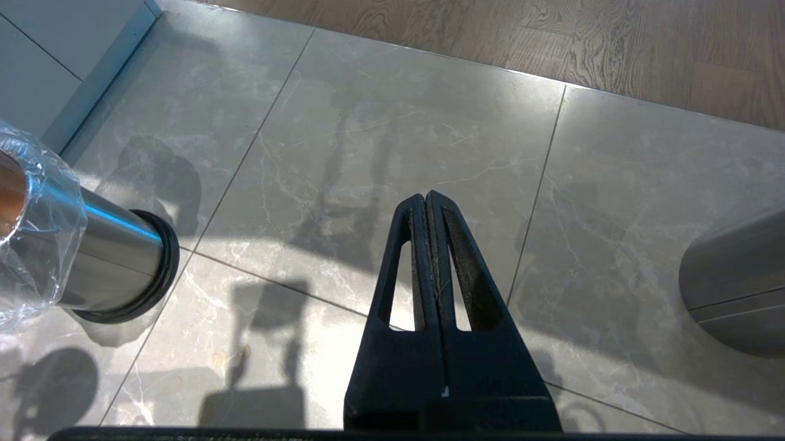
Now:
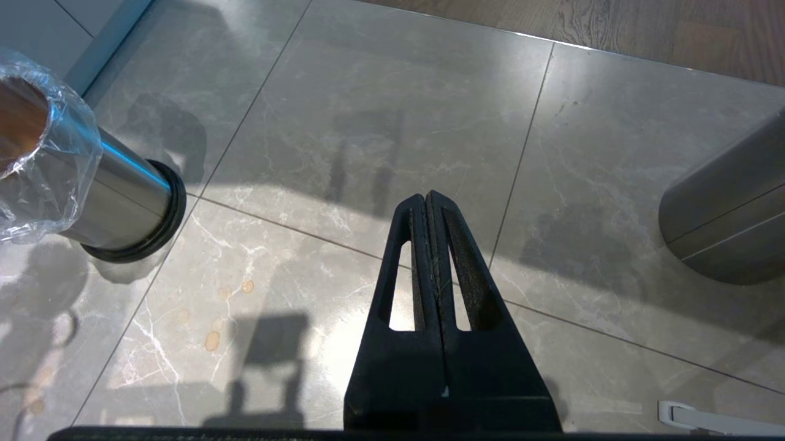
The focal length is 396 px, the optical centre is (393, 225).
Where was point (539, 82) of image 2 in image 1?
[551, 129]
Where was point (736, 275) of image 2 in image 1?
[765, 350]
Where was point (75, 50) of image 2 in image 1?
[62, 96]
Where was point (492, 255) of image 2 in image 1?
hidden
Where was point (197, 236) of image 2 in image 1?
[190, 294]
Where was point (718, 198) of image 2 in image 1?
[748, 273]
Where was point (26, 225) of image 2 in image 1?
[1, 314]
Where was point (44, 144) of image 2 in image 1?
[21, 227]
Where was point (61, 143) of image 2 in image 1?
[39, 221]
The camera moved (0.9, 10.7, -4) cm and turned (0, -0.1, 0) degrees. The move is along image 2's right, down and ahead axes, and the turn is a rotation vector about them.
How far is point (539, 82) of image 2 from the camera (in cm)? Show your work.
In image 1: (551, 129)
Lens distortion: small
Without the rotation = (551, 129) rotated by (0, 0.1, 0) degrees = (552, 129)
Shift in y = 129 - 82 = 47 px
Pixels from centre = 129 - 225 = -96 px
Depth = (focal length × move down - pixels from centre × move ahead) / shift = (396 × 10.7 - (-96) × (-4)) / 47 = (4237.2 - 384) / 47 = 3853.2 / 47 = 82.0 cm
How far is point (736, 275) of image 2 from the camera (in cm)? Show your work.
In image 1: (765, 350)
Lens distortion: small
Without the rotation = (765, 350) rotated by (0, 0.1, 0) degrees = (766, 350)
Shift in y = 350 - 275 = 75 px
Pixels from centre = 350 - 225 = 125 px
Depth = (focal length × move down - pixels from centre × move ahead) / shift = (396 × 10.7 - 125 × (-4)) / 75 = (4237.2 - (-500)) / 75 = 4737.2 / 75 = 63.2 cm
